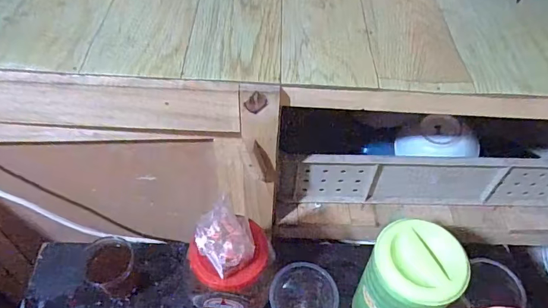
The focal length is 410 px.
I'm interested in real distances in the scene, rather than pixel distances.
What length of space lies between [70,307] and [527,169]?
0.79 metres

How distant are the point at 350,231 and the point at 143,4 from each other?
0.51 metres

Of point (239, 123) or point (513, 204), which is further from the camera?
point (513, 204)

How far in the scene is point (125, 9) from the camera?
60.7 cm

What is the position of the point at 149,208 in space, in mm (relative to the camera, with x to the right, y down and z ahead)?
(-263, 115, 882)

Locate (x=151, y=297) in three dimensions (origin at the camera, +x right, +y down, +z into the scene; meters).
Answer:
(-0.192, 0.225, 0.652)

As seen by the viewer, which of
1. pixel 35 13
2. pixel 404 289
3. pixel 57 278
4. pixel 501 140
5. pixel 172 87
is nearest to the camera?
pixel 404 289

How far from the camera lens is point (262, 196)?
688 mm

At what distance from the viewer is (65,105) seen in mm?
552

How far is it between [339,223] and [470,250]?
253 mm

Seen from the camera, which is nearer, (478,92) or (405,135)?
(478,92)

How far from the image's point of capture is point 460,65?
55.2cm

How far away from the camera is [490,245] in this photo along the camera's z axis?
0.76 metres

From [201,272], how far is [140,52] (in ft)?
0.98

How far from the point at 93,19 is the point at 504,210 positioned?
79.1 cm

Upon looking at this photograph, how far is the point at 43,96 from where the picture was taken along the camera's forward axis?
0.55 m

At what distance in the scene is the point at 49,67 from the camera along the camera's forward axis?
0.53 m

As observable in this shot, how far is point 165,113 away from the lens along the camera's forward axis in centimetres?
55.2

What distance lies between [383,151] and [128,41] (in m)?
0.50

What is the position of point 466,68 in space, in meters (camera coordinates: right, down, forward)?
(0.257, -0.115, 0.550)

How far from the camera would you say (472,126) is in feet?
2.47

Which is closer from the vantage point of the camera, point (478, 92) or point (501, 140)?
point (478, 92)

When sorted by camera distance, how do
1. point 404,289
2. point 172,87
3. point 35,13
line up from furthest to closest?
point 35,13 > point 172,87 > point 404,289
